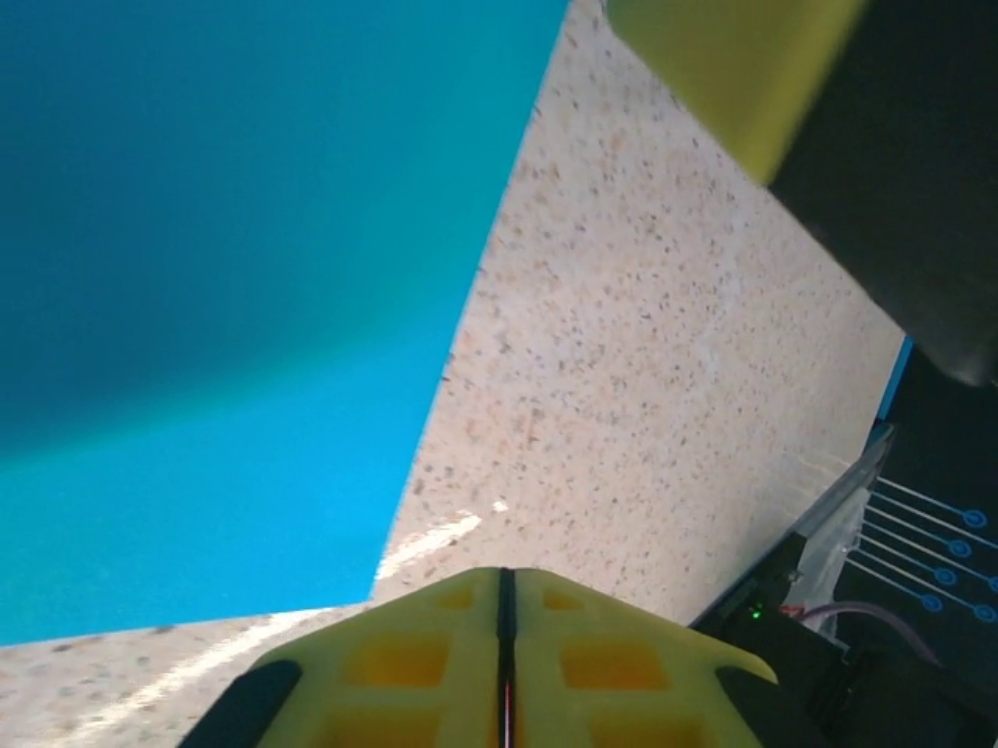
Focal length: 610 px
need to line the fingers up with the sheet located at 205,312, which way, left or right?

My answer: left.

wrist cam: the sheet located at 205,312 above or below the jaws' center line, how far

1.4 in up relative to the gripper axis.

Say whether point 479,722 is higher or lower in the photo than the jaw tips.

In the photo, point 479,722 appears lower than the jaw tips.

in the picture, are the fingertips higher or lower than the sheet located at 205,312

In the picture, the fingertips appear lower than the sheet located at 205,312.

